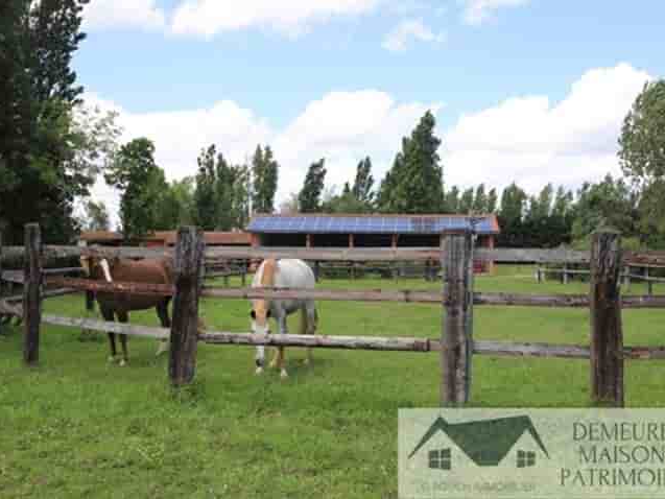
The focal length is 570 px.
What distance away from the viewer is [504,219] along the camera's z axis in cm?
5593

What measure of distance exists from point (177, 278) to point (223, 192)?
188 ft

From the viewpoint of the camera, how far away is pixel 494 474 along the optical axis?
3.62 meters

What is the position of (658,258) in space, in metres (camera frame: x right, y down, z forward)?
(3.12, 0.08, 5.51)

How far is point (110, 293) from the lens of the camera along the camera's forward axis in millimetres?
7609

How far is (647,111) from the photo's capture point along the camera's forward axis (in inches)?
1085

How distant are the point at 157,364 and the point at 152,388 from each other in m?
1.68

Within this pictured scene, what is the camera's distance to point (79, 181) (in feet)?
76.3

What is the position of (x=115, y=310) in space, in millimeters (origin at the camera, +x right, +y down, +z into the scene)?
(-2955, 830, 7680)

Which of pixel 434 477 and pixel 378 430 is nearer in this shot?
pixel 434 477

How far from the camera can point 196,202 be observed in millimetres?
56021

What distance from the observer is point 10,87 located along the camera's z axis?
18349 millimetres

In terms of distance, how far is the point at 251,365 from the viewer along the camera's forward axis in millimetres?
7143

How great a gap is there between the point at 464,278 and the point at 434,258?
0.67 metres

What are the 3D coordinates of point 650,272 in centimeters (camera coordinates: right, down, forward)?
(1441, 106, 2598)

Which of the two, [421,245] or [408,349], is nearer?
[408,349]

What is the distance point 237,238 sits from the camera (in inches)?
1872

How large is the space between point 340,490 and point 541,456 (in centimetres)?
140

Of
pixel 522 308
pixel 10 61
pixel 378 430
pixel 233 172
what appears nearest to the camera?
pixel 378 430

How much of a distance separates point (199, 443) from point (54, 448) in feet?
3.45

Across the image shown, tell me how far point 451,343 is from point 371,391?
1193 mm

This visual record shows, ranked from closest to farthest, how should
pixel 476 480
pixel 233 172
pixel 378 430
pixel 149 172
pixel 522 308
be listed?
1. pixel 476 480
2. pixel 378 430
3. pixel 522 308
4. pixel 149 172
5. pixel 233 172

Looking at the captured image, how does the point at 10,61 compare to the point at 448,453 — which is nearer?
the point at 448,453
